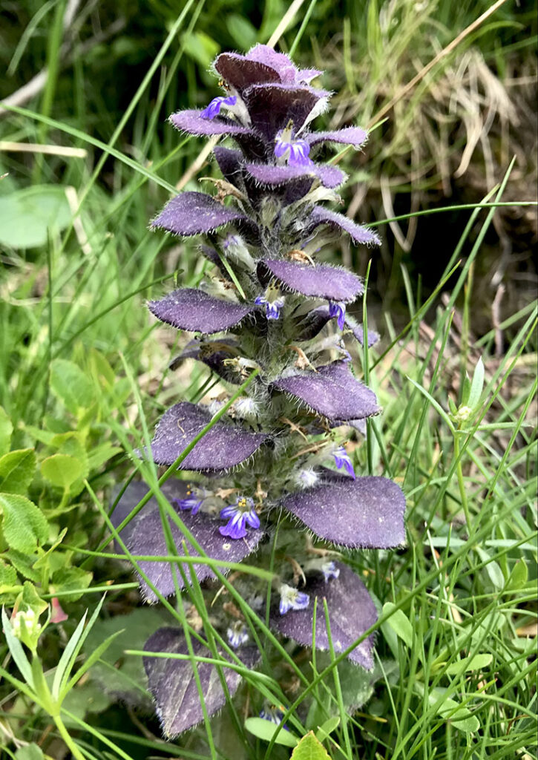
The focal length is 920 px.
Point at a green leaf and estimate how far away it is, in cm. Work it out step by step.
Location: (269, 732)
Opposite edges: (245, 721), (296, 742)
Span in pixels = √((296 − 245)² + (742 − 721)²) = 55 px
Physical span ≈ 1.1 cm
Depth = focal length × physical span / span in pixels = 920 × 1.1 / 55 = 18.4 cm
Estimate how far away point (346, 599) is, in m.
0.213
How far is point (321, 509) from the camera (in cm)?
20.2
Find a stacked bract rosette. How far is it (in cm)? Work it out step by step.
Location: (283, 396)
Opposite edges: (214, 709), (272, 50)
Span in pixels = √((272 − 214)² + (709 − 50)²) = 662 px
Physical span ≈ 15.0 cm
Depth = focal length × physical span / span in pixels = 920 × 15.0 / 662 = 20.8 cm
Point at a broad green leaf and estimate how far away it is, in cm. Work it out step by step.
Location: (70, 385)
Opposite edges: (55, 358), (86, 408)
Span in pixels = √((86 − 55)² + (408 − 358)²) = 59 px
Physical span ≈ 1.6 cm
Depth = focal length × physical span / span in pixels = 920 × 1.6 / 59 = 24.9 cm
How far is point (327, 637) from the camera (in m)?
0.202
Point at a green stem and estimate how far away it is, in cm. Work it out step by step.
Location: (461, 482)
Opposite edges: (456, 431), (470, 536)
Span in pixels = √((470 − 456)² + (536 − 431)²) = 106 px
Physical span ≈ 2.4 cm
Depth = focal length × physical span / span in pixels = 920 × 2.4 / 106 = 20.8 cm
